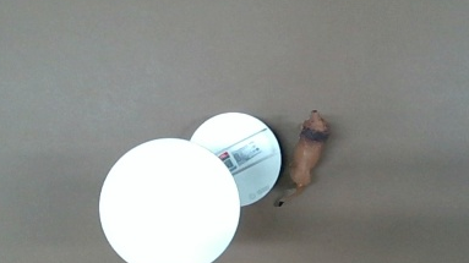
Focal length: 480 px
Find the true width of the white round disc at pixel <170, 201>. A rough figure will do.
About 12 cm.

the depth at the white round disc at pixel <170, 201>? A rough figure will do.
40 cm, roughly.

